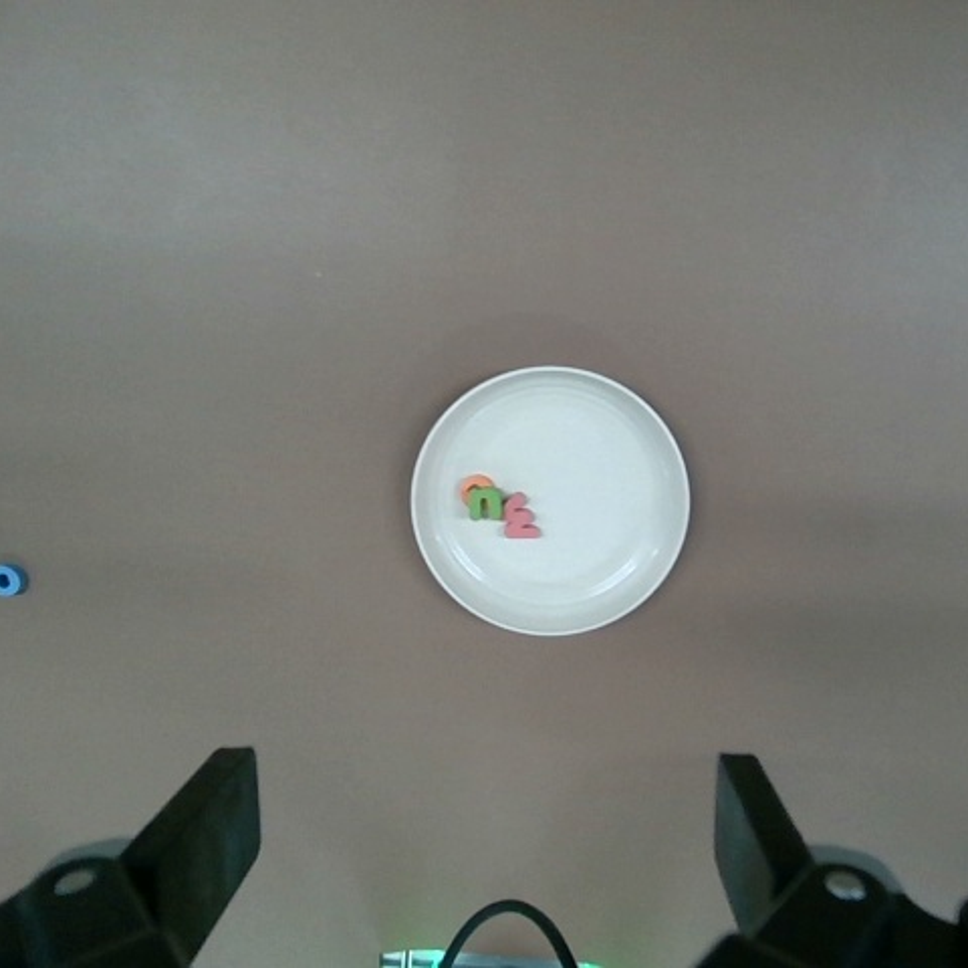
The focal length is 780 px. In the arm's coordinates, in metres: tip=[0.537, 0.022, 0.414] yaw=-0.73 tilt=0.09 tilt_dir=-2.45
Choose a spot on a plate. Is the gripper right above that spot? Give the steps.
Plate: pixel (561, 434)
Going straight down, the gripper lands at: (531, 454)
Error right in the picture ≈ 0.022 m
Error up in the picture ≈ 0.014 m
Picture right, in the arm's axes = (cos(yaw), sin(yaw)) = (cos(-0.73), sin(-0.73)) = (0.745, -0.667)
Picture up, in the arm's axes = (-sin(yaw), cos(yaw)) = (0.667, 0.745)
Move = error right × picture right + error up × picture up = 0.022 × (0.745, -0.667) + 0.014 × (0.667, 0.745) = (0.026, -0.004) m
Target = tip + move = (0.537, 0.022) + (0.026, -0.004) = (0.563, 0.018) m
Length of the move = √(0.026² + (-0.004)²) = 0.026 m
Lined up (within 0.02 m)? 0.026 ≥ 0.02, so no
